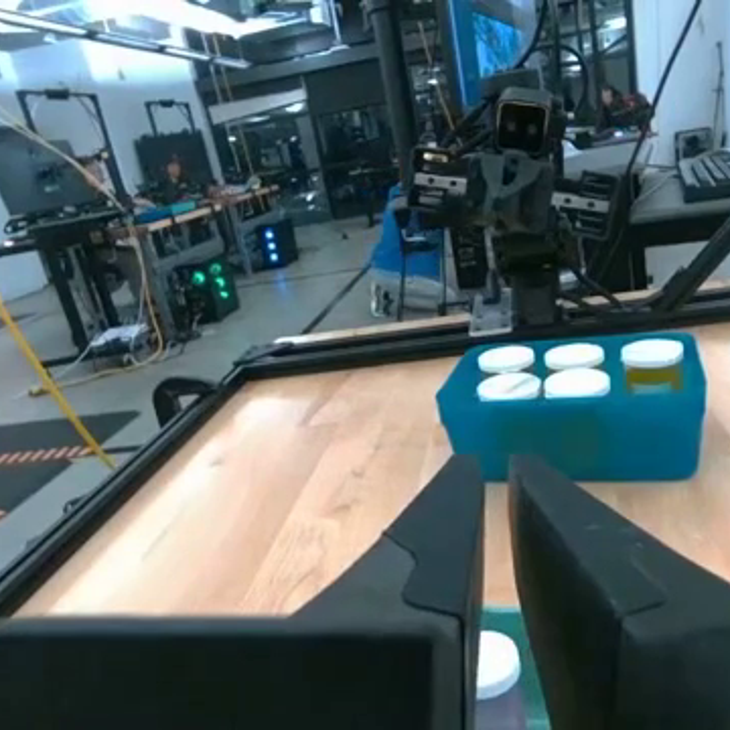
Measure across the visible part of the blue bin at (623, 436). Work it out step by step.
True size ≈ 17.4 cm
Edge pixels: (439, 406), (704, 406)
Size in the image = 704 − 439 = 265 px
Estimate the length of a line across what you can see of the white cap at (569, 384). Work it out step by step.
True size ≈ 4.4 cm
Edge pixels: (544, 384), (609, 384)
Size in the image = 609 − 544 = 65 px
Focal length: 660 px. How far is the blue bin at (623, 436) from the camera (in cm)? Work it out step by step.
Depth = focal length × true size / size in the image = 660 × 17.4 / 265 = 43.3 cm
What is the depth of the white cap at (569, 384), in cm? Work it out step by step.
Depth = focal length × true size / size in the image = 660 × 4.4 / 65 = 44.7 cm
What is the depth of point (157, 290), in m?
4.420
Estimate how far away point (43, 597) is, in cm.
43.1
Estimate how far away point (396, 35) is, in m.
1.128
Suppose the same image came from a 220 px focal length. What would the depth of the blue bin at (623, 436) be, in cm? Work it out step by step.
Depth = focal length × true size / size in the image = 220 × 17.4 / 265 = 14.4 cm
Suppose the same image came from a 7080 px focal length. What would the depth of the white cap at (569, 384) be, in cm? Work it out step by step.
Depth = focal length × true size / size in the image = 7080 × 4.4 / 65 = 479.3 cm
